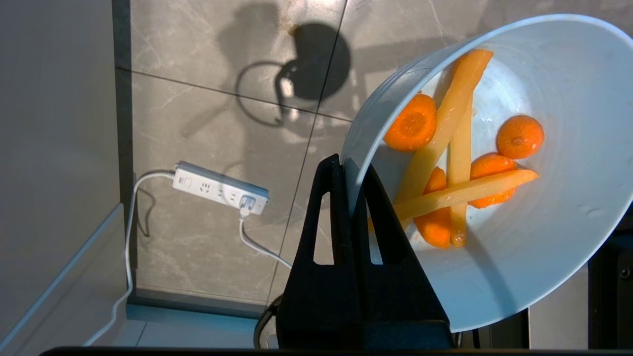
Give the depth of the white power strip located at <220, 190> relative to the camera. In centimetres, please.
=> The white power strip located at <220, 190> sits about 73.2 centimetres away.
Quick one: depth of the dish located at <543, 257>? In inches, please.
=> Depth: 5.6 inches.
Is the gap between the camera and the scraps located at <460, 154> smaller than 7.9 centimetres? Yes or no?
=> no
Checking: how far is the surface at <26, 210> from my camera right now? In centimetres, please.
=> 38.2 centimetres.
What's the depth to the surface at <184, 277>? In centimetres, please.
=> About 90.6 centimetres from the camera.
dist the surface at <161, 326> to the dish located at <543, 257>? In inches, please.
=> Close to 37.0 inches.
